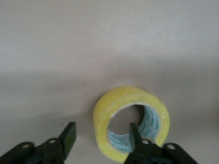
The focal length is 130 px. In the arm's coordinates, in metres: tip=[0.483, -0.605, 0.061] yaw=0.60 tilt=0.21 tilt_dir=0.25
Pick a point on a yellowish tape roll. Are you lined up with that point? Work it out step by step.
Yellowish tape roll: at (116, 102)
Where the gripper would land: (101, 131)
Gap right in the picture ~ 0.020 m
Gap up in the picture ~ 0.037 m
Picture right, in the arm's axes = (cos(yaw), sin(yaw)) = (cos(0.60), sin(0.60)) = (0.825, 0.565)
Picture up, in the arm's axes = (-sin(yaw), cos(yaw)) = (-0.565, 0.825)
Move = gap right * picture right + gap up * picture up = 0.020 * (0.825, 0.565) + 0.037 * (-0.565, 0.825) = (-0.004, 0.042) m
Target = tip + move = (0.483, -0.605) + (-0.004, 0.042) = (0.479, -0.563) m
Length of the move = sqrt((-0.004)**2 + 0.042**2) = 0.042 m
Lined up (within 0.02 m)? 0.042 >= 0.02, so no
